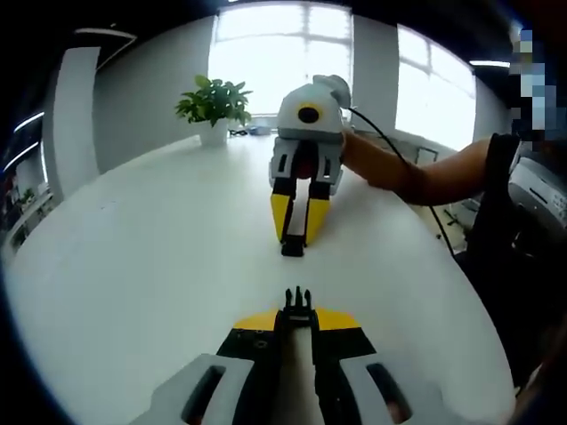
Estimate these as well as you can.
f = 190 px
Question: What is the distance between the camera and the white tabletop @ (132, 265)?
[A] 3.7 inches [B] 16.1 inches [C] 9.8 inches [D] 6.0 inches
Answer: D

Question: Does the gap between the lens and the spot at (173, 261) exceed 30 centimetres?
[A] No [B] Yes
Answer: A

